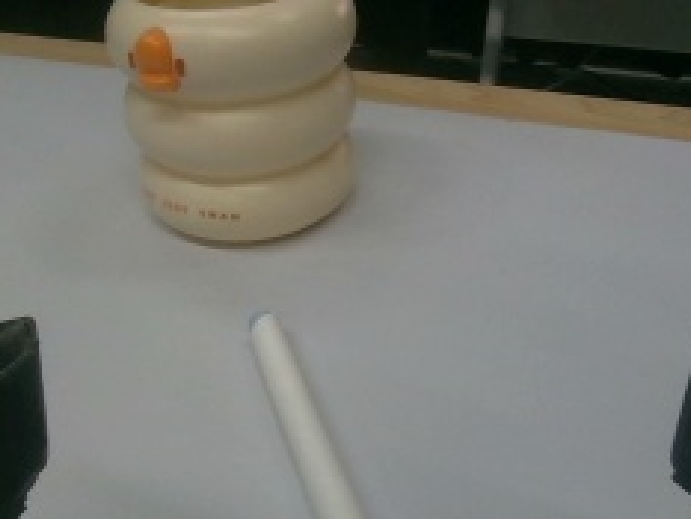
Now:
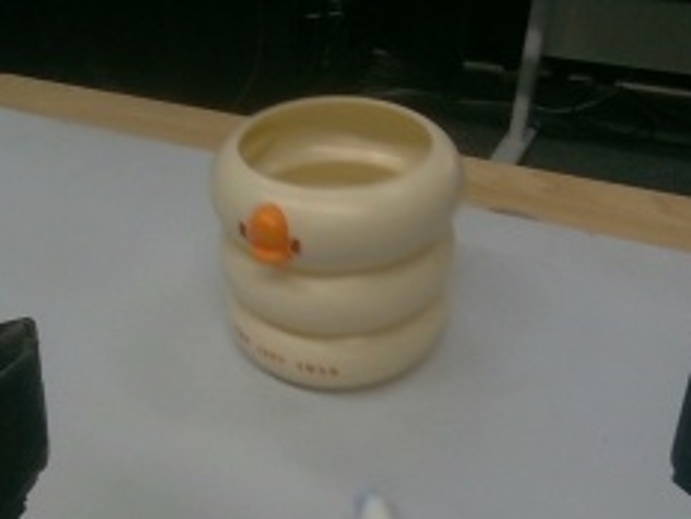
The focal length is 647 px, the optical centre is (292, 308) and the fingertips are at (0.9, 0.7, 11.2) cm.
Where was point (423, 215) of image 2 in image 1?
[310, 39]
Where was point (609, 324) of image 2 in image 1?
[520, 187]
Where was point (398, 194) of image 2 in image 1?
[285, 16]
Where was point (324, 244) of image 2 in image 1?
[209, 65]
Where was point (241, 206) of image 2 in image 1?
[129, 37]
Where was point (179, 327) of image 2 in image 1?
[97, 208]
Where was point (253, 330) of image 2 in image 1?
[158, 185]
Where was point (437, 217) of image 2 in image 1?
[326, 47]
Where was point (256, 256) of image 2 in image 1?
[150, 93]
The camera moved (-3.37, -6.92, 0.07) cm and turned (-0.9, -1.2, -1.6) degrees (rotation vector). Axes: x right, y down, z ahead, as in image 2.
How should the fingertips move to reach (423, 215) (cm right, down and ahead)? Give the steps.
In image 1: (310, 39)
Lens distortion: small
With the camera's turn undone = (310, 39) rotated by (0.9, 1.2, 1.6) degrees = (331, 28)
Shift in y = 28 − 215 = -187 px
Pixels from centre = 28 − 308 = -280 px
Depth = (focal length × move down − pixels from centre × move ahead) ÷ shift = (647 × (-6.92) − (-280) × 0.07) ÷ (-187) = (-4477.24 − (-19.6)) ÷ (-187) = -4457.64 ÷ (-187) = 23.8 cm
Right of the camera = (x − centre x) × depth ÷ focal length = (423 − 292) × 23.8 ÷ 647 = 4.8 cm
Down from the camera = (y − centre y) × depth ÷ focal length = (215 − 308) × 23.8 ÷ 647 = -3.4 cm
Offset = (right, down, depth) − fingertips = (4.8, -3.4, 23.8) − (0.9, 0.7, 11.2) = (3.9, -4.1, 12.6) cm
Between the fingers? no
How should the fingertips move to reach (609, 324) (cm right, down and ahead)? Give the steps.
In image 1: (520, 187)
Lens distortion: small
With the camera's turn undone = (520, 187) rotated by (0.9, 1.2, 1.6) degrees = (540, 182)
Shift in y = 182 − 324 = -142 px
Pixels from centre = 182 − 308 = -126 px
Depth = (focal length × move down − pixels from centre × move ahead) ÷ shift = (647 × (-6.92) − (-126) × 0.07) ÷ (-142) = (-4477.24 − (-8.82)) ÷ (-142) = -4468.42 ÷ (-142) = 31.5 cm
Right of the camera = (x − centre x) × depth ÷ focal length = (609 − 292) × 31.5 ÷ 647 = 15.4 cm
Down from the camera = (y − centre y) × depth ÷ focal length = (324 − 308) × 31.5 ÷ 647 = 0.8 cm
Offset = (right, down, depth) − fingertips = (15.4, 0.8, 31.5) − (0.9, 0.7, 11.2) = (14.5, 0.1, 20.3) cm
Between the fingers? no
